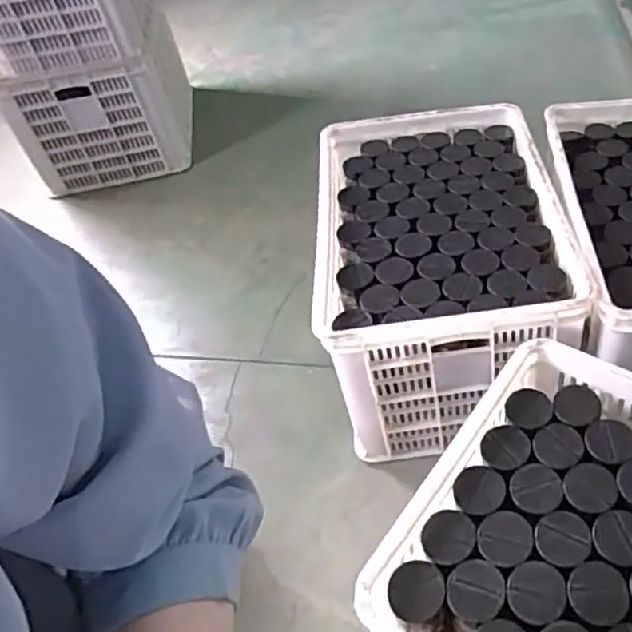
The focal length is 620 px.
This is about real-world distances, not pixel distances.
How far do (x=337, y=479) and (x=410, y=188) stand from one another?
55.5 centimetres

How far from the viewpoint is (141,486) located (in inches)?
12.38

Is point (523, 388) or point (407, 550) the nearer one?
point (407, 550)

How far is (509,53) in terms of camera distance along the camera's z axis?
6.405 feet

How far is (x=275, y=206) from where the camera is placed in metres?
1.839

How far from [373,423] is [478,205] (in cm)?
43.2

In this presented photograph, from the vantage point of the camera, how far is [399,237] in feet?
3.505

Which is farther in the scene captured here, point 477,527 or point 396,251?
point 396,251

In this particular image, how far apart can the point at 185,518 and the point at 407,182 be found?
3.040ft

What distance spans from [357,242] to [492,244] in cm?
23.6

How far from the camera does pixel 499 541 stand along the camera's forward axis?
2.283 feet

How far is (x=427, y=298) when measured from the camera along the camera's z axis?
0.967 metres

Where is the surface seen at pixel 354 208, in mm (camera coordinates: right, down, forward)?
(82, -209, 1176)

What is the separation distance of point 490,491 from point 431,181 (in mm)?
643

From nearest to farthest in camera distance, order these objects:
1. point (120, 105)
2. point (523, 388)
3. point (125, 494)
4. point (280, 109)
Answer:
point (125, 494)
point (523, 388)
point (120, 105)
point (280, 109)

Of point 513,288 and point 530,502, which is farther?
point 513,288

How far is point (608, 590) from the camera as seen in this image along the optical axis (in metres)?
0.629

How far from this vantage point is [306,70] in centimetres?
222.3

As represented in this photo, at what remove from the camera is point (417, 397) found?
0.999 metres

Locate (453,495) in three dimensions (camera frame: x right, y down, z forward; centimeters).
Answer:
(17.1, 21.4, 74.3)

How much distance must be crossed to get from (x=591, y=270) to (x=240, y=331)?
82.5 centimetres

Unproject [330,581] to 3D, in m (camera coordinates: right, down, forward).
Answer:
(0.035, 0.413, 1.024)

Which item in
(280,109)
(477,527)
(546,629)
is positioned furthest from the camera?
(280,109)
